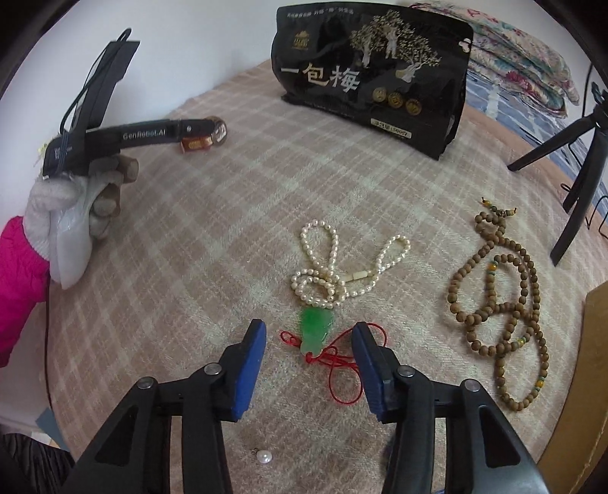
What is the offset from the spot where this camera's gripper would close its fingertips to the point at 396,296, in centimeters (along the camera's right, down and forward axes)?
(5.4, -1.7, 0.5)

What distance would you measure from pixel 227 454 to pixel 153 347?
3.44 inches

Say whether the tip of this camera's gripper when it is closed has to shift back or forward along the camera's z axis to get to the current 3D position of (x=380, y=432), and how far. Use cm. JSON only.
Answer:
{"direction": "back", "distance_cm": 3.1}

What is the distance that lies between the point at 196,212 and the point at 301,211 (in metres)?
0.090

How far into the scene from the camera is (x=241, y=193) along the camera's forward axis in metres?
0.184

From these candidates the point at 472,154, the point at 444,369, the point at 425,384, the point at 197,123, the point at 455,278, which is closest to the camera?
the point at 425,384

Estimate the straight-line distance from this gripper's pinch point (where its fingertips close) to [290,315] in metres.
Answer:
0.013

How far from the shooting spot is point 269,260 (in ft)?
0.502

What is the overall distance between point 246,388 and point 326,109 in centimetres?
28.7

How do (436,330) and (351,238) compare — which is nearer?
(436,330)

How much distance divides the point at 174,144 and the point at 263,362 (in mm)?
283

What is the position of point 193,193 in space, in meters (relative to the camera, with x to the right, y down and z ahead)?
(-0.104, -0.066, 0.192)

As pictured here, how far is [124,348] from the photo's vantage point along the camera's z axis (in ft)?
0.432

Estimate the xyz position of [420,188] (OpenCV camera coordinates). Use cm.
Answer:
(9.7, -6.3, 17.3)

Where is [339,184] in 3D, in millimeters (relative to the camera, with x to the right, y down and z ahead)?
(27, -64, 179)

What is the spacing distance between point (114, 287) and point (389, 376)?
219 mm

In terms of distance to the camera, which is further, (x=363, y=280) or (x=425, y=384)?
(x=363, y=280)

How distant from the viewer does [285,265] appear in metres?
0.151

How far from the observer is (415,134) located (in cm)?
18.7

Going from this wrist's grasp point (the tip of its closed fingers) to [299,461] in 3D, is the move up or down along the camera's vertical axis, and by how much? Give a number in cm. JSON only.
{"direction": "down", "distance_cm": 7.1}

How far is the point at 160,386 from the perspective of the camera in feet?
0.218

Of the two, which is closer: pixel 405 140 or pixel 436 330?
pixel 436 330

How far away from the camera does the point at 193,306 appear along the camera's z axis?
142mm

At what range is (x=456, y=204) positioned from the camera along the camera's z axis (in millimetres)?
163

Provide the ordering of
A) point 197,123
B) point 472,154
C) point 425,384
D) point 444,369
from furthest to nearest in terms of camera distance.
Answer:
point 472,154 > point 197,123 > point 444,369 > point 425,384

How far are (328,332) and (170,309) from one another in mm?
110

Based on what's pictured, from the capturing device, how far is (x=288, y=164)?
19.6 centimetres
